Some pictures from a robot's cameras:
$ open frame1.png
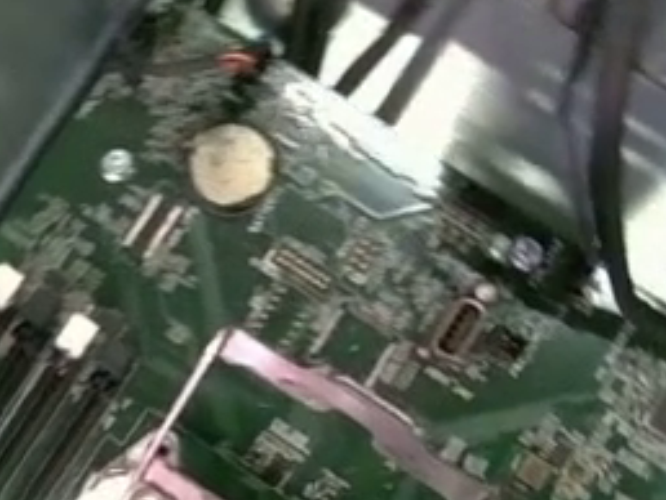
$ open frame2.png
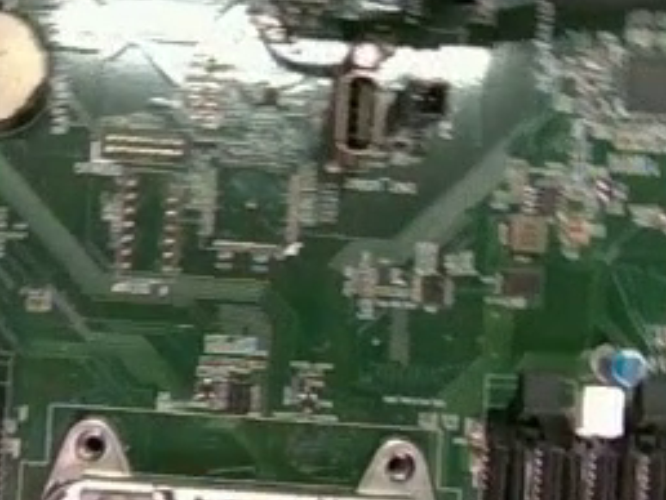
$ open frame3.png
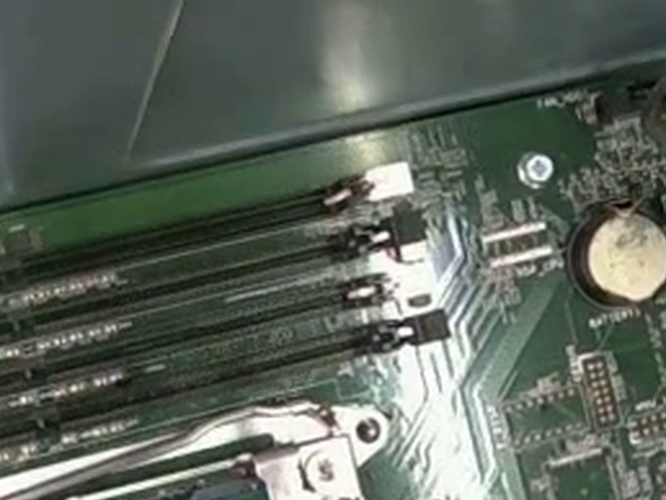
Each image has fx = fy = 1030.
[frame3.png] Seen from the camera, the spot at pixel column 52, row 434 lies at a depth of 20.1 centimetres.
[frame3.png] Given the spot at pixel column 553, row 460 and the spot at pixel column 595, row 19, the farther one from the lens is the spot at pixel column 553, row 460.
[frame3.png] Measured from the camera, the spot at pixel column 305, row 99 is 18.7 centimetres away.
